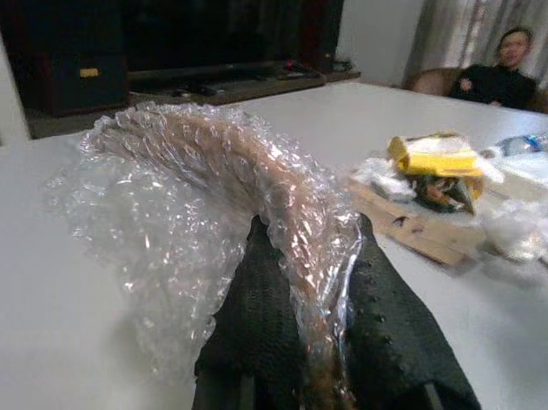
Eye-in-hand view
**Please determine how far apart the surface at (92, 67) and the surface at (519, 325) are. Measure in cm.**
Around 114.1 cm

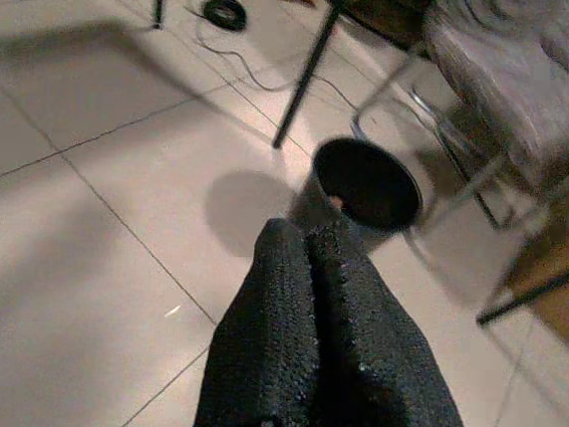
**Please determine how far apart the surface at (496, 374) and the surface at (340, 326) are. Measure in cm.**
Around 112.6 cm

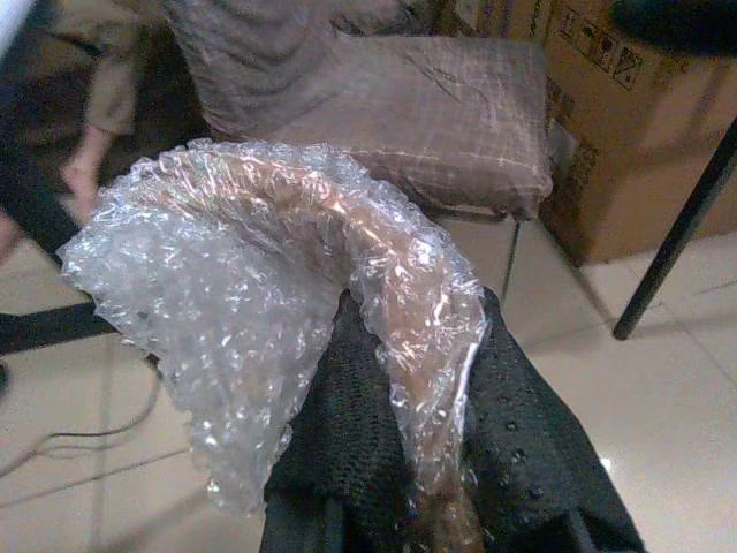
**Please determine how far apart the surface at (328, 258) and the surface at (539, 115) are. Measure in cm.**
Around 69.1 cm

